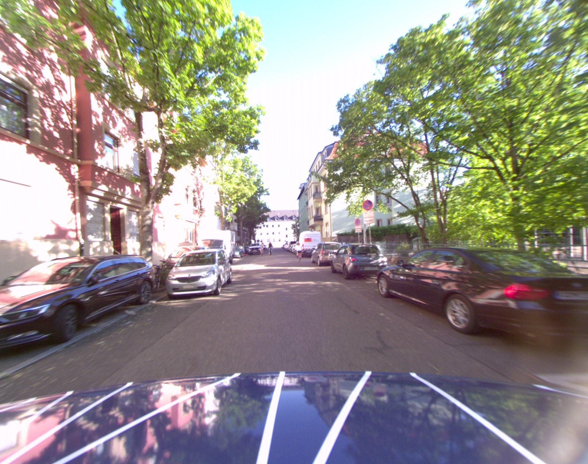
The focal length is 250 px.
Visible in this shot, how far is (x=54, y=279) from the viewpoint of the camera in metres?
5.75

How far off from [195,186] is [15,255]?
17.0 m

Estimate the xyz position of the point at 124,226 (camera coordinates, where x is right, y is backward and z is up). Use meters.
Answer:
(-8.85, -12.88, 0.29)

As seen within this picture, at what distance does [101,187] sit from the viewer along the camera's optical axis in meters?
10.5

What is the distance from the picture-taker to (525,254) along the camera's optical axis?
8937 millimetres

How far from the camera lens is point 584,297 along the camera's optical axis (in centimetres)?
337

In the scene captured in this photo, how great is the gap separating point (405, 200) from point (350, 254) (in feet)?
82.8

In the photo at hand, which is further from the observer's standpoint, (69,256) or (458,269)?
(69,256)

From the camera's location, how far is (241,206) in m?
39.5

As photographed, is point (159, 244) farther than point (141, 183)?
Yes

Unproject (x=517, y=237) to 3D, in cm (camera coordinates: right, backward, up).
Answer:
(645, -768, -17)

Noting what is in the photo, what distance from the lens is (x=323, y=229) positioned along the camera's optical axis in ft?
123

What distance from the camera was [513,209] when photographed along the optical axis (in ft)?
29.1

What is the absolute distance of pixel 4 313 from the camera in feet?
12.1

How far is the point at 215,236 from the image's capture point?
63.2 feet

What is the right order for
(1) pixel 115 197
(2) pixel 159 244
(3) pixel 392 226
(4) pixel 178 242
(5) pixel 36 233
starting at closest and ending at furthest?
1. (5) pixel 36 233
2. (1) pixel 115 197
3. (2) pixel 159 244
4. (4) pixel 178 242
5. (3) pixel 392 226

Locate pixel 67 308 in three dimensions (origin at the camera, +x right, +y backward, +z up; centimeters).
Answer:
(-408, -432, -138)

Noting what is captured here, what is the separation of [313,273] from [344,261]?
12.4 feet

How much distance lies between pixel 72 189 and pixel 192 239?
48.9 ft

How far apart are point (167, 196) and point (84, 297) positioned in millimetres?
6200

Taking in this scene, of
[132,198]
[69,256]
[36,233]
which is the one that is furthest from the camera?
[132,198]

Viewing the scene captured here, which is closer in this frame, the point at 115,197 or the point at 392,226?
the point at 115,197

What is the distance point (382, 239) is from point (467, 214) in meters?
19.4
